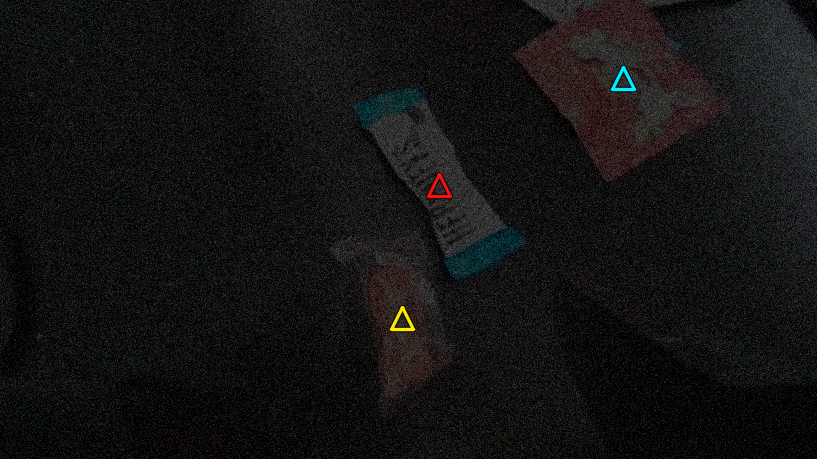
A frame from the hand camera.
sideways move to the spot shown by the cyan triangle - 10 centimeters right
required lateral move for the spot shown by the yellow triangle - left
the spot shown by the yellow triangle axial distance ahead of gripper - 5 centimeters
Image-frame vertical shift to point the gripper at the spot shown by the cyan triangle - up
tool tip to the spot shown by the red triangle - 8 centimeters
